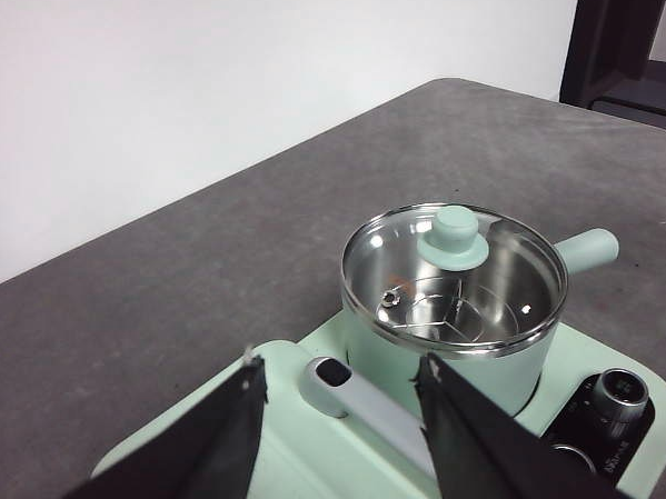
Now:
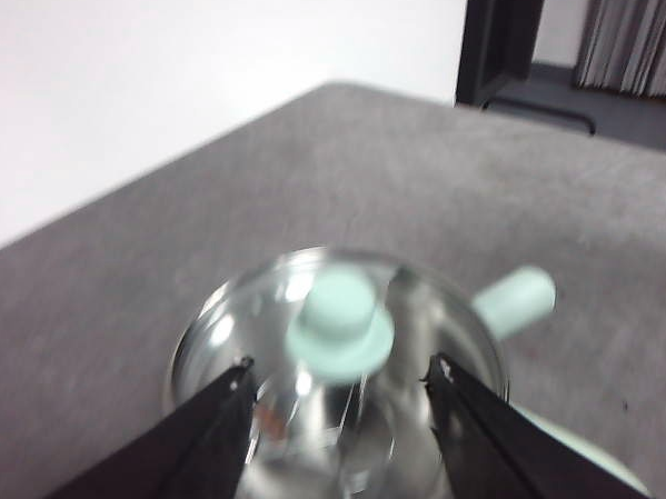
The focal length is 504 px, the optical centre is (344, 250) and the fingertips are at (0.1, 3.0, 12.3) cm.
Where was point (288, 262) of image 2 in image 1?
[415, 209]
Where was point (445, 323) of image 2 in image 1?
[526, 258]
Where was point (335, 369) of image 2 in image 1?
[449, 265]
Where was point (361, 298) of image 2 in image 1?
[470, 222]
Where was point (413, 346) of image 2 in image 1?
[500, 274]
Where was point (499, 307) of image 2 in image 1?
[571, 253]
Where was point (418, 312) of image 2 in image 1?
[506, 251]
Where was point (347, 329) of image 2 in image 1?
[459, 241]
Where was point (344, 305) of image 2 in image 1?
[458, 225]
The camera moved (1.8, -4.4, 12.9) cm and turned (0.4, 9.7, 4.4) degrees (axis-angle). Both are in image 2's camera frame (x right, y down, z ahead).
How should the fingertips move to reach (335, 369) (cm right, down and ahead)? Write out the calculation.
Same point in image 1: (449, 265)
Lens distortion: small
With the camera's turn undone = (449, 265) rotated by (-0.4, -9.7, -4.4) degrees = (363, 263)
Disparity in y = 263 - 369 = -106 px
Pixels from centre = 263 - 250 = 13 px
Depth = (focal length · move down - pixels from centre · move ahead) / disparity = (504 · (-4.4) - 13 · 12.9) / (-106) = (-2217.6 - 167.7) / (-106) = -2385.3 / (-106) = 22.5 cm
Right of the camera = (x - centre x) · depth / focal length = (335 - 344) · 22.5 / 504 = -0.4 cm
Down from the camera = (y - centre y) · depth / focal length = (369 - 250) · 22.5 / 504 = 5.3 cm
Offset = (right, down, depth) - fingertips = (-0.4, 5.3, 22.5) - (0.1, 3.0, 12.3) = (-0.5, 2.3, 10.2) cm
Would the fingertips close on that exact spot? no
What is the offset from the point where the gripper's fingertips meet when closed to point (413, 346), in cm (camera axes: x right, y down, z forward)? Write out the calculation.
Same point in image 1: (500, 274)
Lens distortion: small
With the camera's turn undone = (500, 274) rotated by (-0.4, -9.7, -4.4) degrees = (412, 268)
Disparity in y = 268 - 346 = -78 px
Pixels from centre = 268 - 250 = 18 px
Depth = (focal length · move down - pixels from centre · move ahead) / disparity = (504 · (-4.4) - 18 · 12.9) / (-78) = (-2217.6 - 232.2) / (-78) = -2449.8 / (-78) = 31.4 cm
Right of the camera = (x - centre x) · depth / focal length = (413 - 344) · 31.4 / 504 = 4.3 cm
Down from the camera = (y - centre y) · depth / focal length = (346 - 250) · 31.4 / 504 = 6.0 cm
Offset = (right, down, depth) - fingertips = (4.3, 6.0, 31.4) - (0.1, 3.0, 12.3) = (4.2, 3.0, 19.1) cm
Would the fingertips close on that exact spot? no
